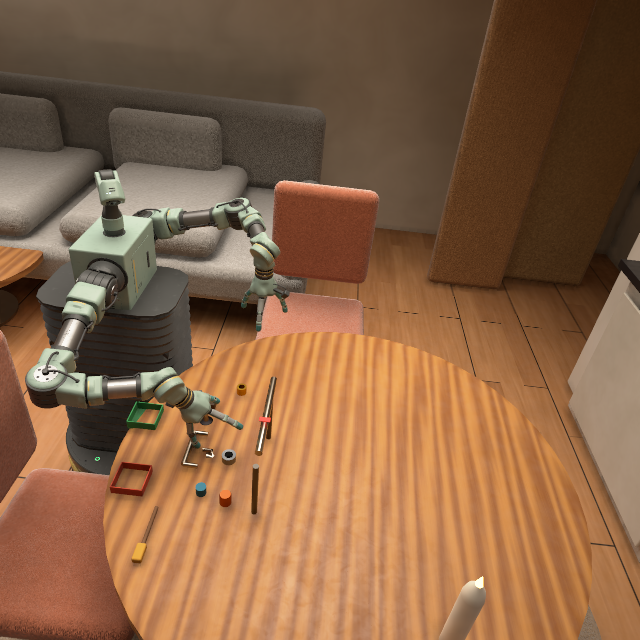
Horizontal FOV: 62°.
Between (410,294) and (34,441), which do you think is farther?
(410,294)

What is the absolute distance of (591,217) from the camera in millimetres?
3792

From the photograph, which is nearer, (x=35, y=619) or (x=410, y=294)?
(x=35, y=619)

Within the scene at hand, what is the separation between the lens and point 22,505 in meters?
1.593

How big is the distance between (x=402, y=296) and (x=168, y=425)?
8.046 feet

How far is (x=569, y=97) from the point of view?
3.353 meters

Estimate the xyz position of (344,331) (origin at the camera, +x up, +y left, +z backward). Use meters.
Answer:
(-0.054, -0.114, -2.474)

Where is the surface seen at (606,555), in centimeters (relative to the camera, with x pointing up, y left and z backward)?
(-99.1, -120.5, -223.1)

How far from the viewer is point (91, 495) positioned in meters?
1.643

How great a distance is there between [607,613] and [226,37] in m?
4.106

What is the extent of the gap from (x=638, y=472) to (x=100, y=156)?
3.840m

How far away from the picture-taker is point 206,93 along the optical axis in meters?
4.122

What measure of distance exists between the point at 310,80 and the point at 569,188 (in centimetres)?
204.6

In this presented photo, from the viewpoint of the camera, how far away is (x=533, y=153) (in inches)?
132.65

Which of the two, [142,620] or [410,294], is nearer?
[142,620]

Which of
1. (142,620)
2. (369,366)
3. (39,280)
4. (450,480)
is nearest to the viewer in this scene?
(142,620)

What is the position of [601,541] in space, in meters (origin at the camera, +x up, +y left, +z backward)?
(-0.954, -1.213, -2.284)

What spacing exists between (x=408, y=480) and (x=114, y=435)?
116.6 centimetres

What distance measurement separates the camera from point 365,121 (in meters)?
4.163

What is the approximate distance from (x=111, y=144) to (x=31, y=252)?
1.142 metres

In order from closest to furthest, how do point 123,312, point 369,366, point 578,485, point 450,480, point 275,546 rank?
point 275,546 → point 450,480 → point 123,312 → point 369,366 → point 578,485

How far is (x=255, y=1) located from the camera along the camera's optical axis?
374.7cm

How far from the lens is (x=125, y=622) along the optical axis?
1.359 meters
